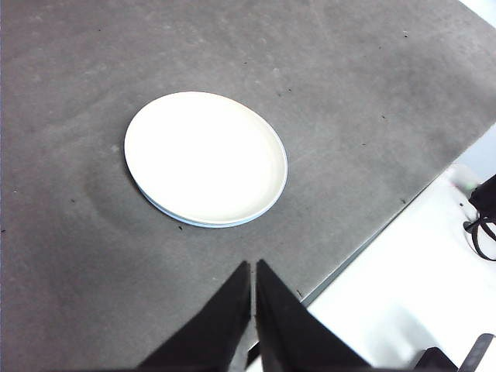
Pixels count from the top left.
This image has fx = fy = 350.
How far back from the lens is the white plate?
About 0.47 meters
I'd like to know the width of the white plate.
About 0.21 meters
